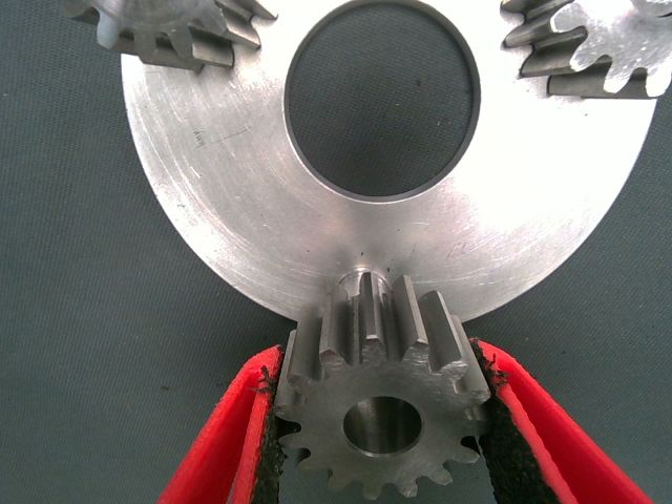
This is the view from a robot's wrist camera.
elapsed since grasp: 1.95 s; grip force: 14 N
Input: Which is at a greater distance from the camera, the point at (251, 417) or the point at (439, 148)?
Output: point at (439, 148)
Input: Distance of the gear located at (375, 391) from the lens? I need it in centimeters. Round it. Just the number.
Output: 7
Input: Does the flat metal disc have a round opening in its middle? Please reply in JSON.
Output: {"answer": "yes"}
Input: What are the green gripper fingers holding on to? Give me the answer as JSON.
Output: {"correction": "The gripper fingers are red and black, not green", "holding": "a metal gear"}
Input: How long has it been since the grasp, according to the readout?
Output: 1.95 s
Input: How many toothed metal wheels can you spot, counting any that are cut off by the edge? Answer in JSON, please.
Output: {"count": 3}
